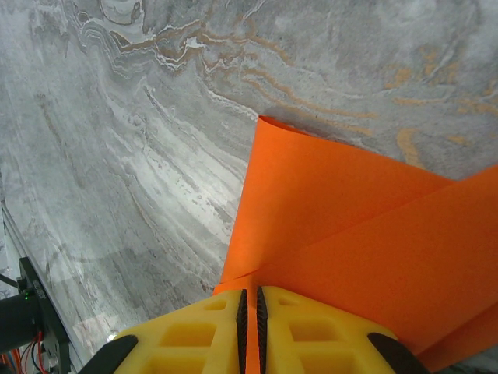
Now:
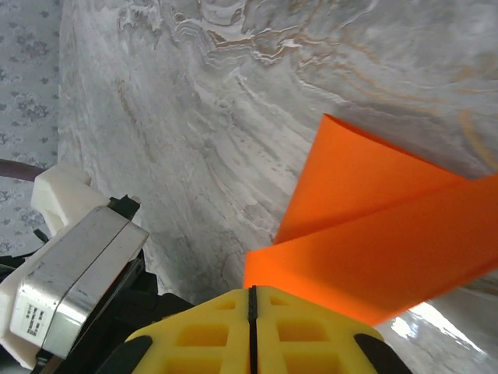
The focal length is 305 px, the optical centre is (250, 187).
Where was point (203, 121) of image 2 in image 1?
[120, 141]
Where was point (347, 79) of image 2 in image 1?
[259, 88]
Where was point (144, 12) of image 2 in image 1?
[50, 12]
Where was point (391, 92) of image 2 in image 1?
[312, 104]
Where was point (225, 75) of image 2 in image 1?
[133, 86]
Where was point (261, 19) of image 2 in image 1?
[161, 14]
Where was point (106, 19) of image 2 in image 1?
[19, 22]
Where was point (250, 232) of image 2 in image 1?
[181, 276]
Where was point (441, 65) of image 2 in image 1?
[369, 64]
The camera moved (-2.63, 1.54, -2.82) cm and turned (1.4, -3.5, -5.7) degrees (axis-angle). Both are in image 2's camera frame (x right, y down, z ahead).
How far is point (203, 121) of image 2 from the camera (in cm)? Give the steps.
Same point in image 1: (120, 141)
Lens distortion: small
With the camera's turn undone = (120, 141) rotated by (-1.4, 3.5, 5.7) degrees = (147, 138)
Disparity in x = 147 - 203 = -56 px
Pixels from centre = 147 - 250 = -103 px
Depth = (focal length * move right - pixels from centre * move ahead) / disparity = (305 * (-2.63) - (-103) * (-2.82)) / (-56) = (-802.15 - 290.46) / (-56) = -1092.61 / (-56) = 19.5 cm
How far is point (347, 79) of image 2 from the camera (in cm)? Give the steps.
Same point in image 1: (259, 88)
Lens distortion: small
With the camera's turn undone = (259, 88) rotated by (-1.4, 3.5, 5.7) degrees = (287, 98)
Disparity in x = 287 - 347 = -60 px
Pixels from centre = 287 - 250 = 37 px
Depth = (focal length * move right - pixels from centre * move ahead) / disparity = (305 * (-2.63) - 37 * (-2.82)) / (-60) = (-802.15 - (-104.34)) / (-60) = -697.81 / (-60) = 11.6 cm
